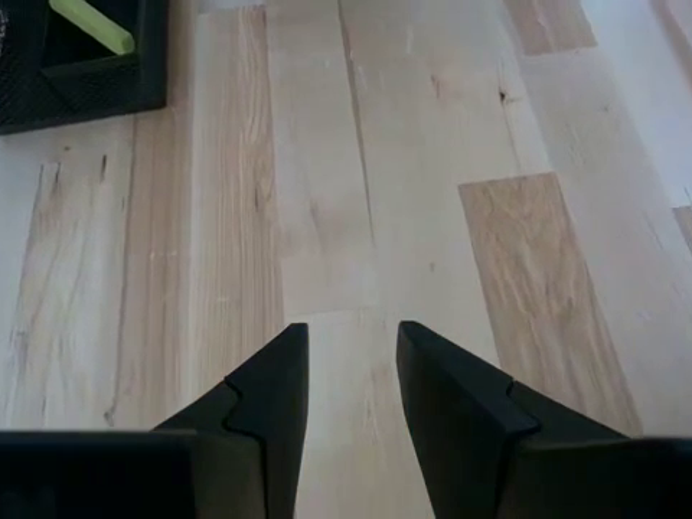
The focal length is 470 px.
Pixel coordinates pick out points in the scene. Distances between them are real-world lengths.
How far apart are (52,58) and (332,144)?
15.4 centimetres

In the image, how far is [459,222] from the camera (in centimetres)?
22.1

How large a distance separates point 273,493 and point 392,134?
20.7cm

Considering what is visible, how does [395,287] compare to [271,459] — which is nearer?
[271,459]

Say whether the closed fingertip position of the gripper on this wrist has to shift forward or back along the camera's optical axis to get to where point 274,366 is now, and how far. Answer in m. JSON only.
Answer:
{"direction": "back", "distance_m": 0.031}

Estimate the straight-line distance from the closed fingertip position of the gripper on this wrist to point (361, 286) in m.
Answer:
0.102

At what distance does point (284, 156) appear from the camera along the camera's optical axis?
0.242 m

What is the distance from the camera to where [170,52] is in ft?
0.907

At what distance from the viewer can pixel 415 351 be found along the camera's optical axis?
9.0 cm

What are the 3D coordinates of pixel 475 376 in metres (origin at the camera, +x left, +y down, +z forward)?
(-0.021, 0.019, 0.077)

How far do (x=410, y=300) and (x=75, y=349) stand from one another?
0.505ft

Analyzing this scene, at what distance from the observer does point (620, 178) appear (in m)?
0.227

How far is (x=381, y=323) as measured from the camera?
0.204m

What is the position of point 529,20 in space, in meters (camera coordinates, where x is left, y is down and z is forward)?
(-0.103, -0.134, 0.270)

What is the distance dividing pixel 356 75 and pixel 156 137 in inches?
4.57

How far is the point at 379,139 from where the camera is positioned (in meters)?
0.243

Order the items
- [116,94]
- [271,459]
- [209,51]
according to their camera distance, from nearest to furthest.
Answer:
[271,459], [116,94], [209,51]

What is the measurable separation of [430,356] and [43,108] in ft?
0.856

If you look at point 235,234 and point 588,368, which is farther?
point 235,234

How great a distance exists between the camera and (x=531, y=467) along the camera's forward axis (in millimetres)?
55

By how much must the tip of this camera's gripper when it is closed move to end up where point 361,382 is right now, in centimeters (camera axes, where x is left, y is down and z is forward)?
(-0.4, 3.1, 8.4)

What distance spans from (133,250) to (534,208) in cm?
19.3

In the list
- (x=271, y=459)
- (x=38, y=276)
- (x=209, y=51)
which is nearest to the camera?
(x=271, y=459)

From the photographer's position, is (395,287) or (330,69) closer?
(395,287)

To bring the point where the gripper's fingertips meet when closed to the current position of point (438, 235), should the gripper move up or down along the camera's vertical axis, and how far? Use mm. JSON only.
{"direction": "up", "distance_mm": 31}

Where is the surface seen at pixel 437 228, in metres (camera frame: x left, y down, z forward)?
(-0.042, -0.014, 0.221)

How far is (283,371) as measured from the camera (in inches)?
3.05
